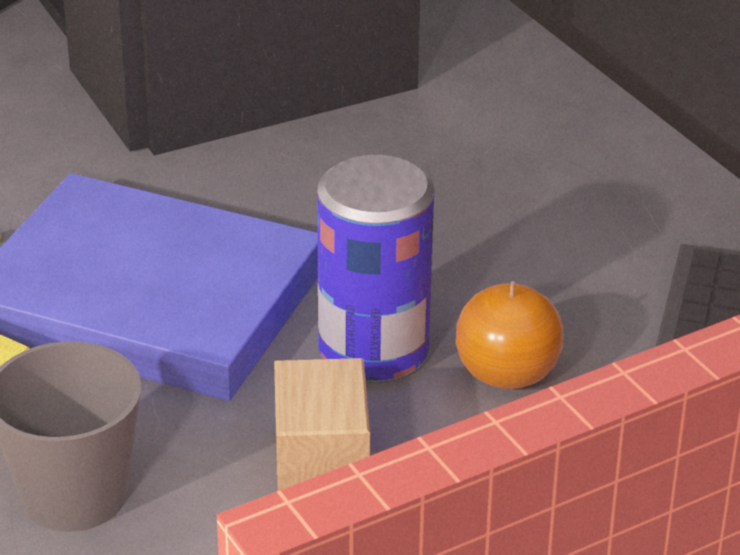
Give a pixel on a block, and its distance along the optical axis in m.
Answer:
(319, 417), 1.112 m

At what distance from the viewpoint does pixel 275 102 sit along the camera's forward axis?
56.46 inches

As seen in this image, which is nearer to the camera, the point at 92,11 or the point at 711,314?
the point at 711,314

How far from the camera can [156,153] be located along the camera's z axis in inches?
55.58

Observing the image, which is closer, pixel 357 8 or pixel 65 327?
pixel 65 327

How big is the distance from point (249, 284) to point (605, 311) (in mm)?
220

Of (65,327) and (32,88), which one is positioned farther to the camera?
(32,88)

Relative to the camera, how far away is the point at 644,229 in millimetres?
1348

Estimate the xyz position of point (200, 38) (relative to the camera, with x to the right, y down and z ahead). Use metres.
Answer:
(-0.113, -0.158, 1.377)

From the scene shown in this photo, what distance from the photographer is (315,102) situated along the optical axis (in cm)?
145.0

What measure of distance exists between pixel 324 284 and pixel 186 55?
259 mm

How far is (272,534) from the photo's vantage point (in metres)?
0.52

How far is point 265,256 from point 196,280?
0.05 meters

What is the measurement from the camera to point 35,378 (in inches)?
44.38

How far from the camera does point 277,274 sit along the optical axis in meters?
1.26

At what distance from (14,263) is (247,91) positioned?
0.23 metres

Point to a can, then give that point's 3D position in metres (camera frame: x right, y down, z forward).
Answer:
(375, 264), at (0.003, -0.007, 1.163)

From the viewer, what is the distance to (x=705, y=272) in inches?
50.46

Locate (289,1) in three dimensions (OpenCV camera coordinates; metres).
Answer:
(-0.054, -0.185, 1.393)
